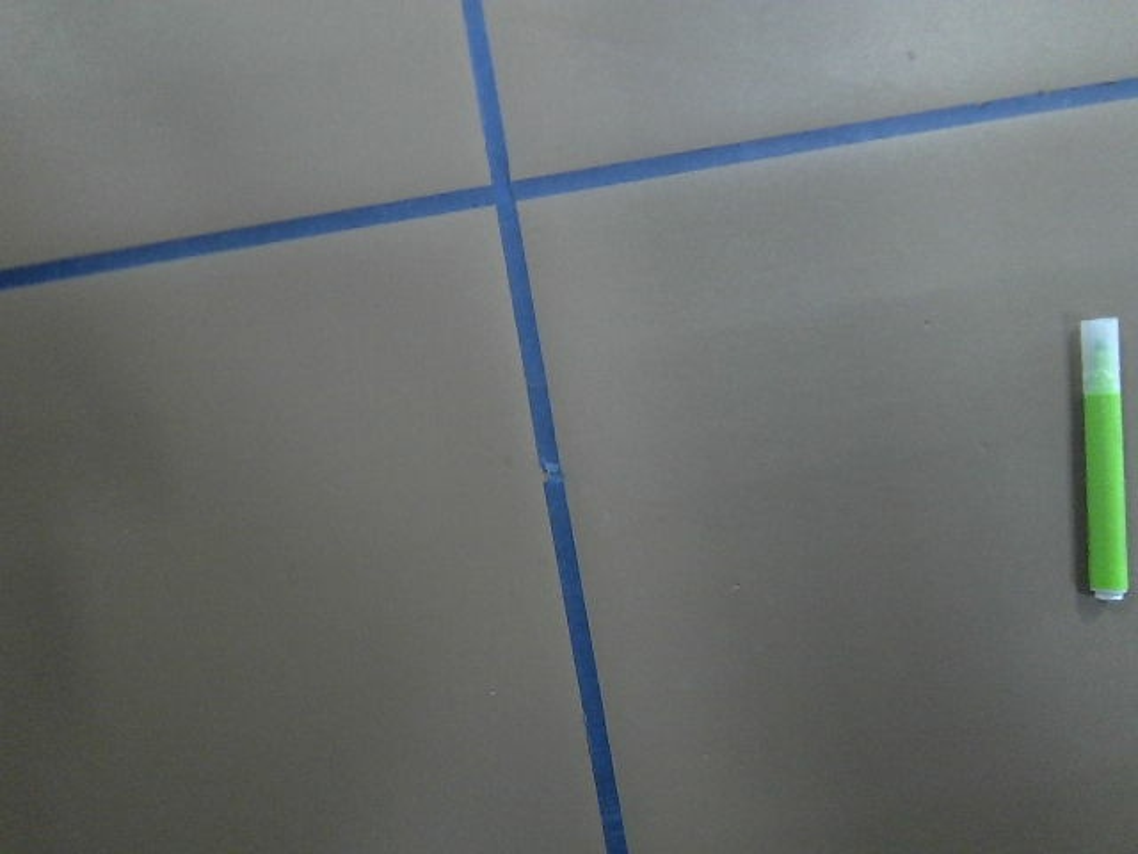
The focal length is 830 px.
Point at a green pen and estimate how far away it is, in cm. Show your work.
Pixel: (1105, 459)
Edges: (1099, 319), (1109, 600)
Span in the image = sqrt((1109 - 1099)**2 + (600 - 319)**2) = 281 px
Actual span ~ 13.9 cm
Depth = focal length * actual span / span in the image = 830 * 13.9 / 281 = 41.1 cm
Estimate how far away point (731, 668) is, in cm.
40.6
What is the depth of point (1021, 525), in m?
0.41
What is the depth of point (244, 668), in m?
0.40
